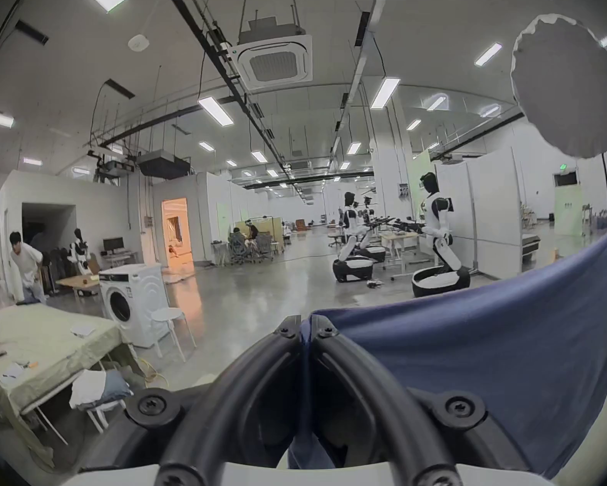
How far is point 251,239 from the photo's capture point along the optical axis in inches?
273.77

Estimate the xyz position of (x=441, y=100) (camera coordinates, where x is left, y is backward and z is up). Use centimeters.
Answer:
(-508.7, -577.6, 512.7)

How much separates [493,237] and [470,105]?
22.968 ft

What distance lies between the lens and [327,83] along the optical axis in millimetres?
5420

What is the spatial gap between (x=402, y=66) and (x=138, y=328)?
307.91 inches

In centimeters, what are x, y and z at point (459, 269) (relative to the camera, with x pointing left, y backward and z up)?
(-190.8, -224.9, -36.3)

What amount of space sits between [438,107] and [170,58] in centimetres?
860.3

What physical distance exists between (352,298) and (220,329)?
6.207 ft

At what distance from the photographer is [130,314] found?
177.0 cm

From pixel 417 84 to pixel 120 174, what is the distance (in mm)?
10352

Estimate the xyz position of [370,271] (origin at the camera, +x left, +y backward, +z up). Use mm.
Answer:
(-1182, -3739, -516)

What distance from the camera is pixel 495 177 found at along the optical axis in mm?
2106

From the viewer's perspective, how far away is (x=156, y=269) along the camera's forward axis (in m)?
2.20

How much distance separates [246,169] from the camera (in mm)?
8296

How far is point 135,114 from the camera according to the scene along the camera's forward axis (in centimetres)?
456.2

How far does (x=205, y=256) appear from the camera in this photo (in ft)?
22.71

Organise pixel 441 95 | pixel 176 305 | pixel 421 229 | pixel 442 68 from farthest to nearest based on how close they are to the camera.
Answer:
pixel 441 95
pixel 442 68
pixel 176 305
pixel 421 229

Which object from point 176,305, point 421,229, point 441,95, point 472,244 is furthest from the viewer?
point 441,95

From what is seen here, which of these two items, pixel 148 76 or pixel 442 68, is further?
pixel 442 68

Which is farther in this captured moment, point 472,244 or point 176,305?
point 176,305

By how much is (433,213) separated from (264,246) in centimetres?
545.4

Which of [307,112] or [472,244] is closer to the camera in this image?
[472,244]

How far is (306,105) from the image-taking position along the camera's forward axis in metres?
6.31
